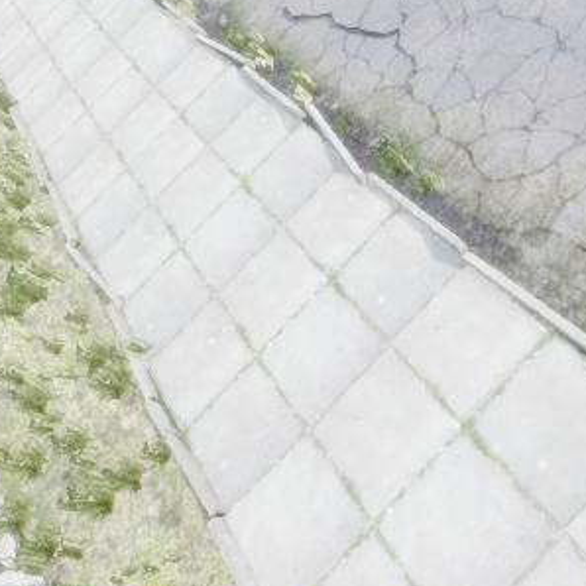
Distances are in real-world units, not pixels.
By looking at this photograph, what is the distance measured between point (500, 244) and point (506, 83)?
5.89 ft

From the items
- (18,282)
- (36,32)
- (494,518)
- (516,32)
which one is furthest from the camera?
(36,32)

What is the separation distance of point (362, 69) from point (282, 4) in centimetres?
226

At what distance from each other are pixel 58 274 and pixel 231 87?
10.4ft

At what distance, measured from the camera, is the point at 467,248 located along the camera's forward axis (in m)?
5.19

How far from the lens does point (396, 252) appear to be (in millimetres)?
5708

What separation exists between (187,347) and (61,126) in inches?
215

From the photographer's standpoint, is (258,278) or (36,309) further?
(36,309)

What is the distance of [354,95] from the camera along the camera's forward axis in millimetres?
6927

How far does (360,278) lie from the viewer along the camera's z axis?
5.83 m

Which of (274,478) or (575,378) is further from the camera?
(274,478)

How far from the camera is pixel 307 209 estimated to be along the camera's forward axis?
661 centimetres

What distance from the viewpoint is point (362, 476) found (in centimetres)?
504

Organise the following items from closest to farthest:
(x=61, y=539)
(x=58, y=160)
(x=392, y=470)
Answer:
(x=392, y=470)
(x=61, y=539)
(x=58, y=160)

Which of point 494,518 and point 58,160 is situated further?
point 58,160

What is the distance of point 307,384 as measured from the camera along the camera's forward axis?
571cm

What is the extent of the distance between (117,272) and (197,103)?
2.50 metres

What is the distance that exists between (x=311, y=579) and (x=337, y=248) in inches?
112

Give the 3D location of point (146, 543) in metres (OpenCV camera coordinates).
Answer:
(-1.19, 2.15, 6.05)

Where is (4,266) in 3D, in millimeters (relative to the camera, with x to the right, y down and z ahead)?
(-3811, -426, 9530)

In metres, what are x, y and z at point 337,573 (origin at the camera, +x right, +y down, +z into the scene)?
(0.37, 2.05, 4.86)

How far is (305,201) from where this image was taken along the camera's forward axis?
667cm

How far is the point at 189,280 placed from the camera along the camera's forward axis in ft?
23.6
